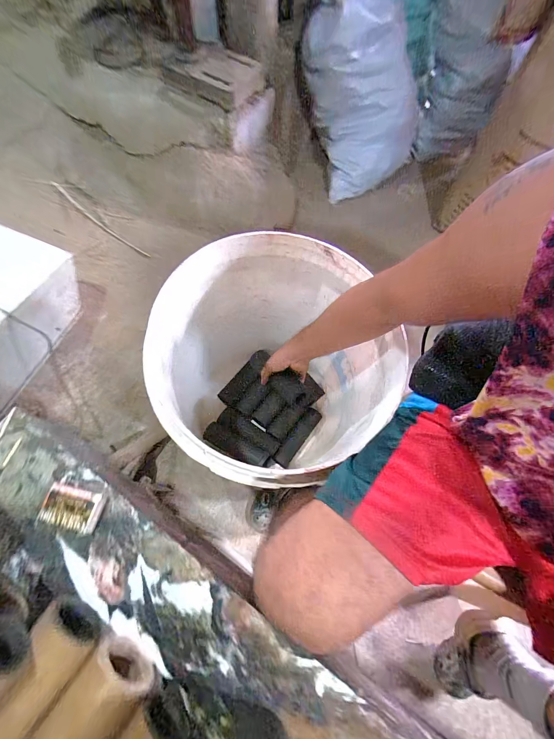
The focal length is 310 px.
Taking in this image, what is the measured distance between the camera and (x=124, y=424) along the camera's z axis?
79.9 cm

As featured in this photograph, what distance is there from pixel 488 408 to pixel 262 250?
1.384 feet

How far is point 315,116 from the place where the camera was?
42.92 inches

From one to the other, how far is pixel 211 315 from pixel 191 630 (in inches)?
20.99

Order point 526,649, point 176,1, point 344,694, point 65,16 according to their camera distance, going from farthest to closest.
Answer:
point 65,16 > point 176,1 > point 526,649 > point 344,694

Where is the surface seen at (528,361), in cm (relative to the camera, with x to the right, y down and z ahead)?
(17.1, -0.6, 21.1)

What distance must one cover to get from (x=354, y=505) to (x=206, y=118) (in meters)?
1.003

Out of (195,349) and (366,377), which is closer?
(366,377)

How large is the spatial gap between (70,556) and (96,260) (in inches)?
31.55

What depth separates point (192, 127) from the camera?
0.834 m

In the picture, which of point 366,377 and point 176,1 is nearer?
point 366,377

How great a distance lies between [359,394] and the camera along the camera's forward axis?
2.028ft

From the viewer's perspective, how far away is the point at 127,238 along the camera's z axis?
0.903 m

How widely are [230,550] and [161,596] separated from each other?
52.7cm

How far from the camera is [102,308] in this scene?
844 mm

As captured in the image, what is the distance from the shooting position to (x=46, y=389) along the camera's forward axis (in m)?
0.723

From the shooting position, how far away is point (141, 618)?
302 millimetres

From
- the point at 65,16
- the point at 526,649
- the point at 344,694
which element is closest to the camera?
the point at 344,694

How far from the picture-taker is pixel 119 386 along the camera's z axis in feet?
2.698

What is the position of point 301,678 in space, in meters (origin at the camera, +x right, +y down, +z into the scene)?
(0.023, 0.287, 0.289)

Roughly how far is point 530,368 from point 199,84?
3.391ft

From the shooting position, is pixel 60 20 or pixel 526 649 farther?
pixel 60 20

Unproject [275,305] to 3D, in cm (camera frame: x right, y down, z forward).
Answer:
(-0.4, -14.8, 71.7)
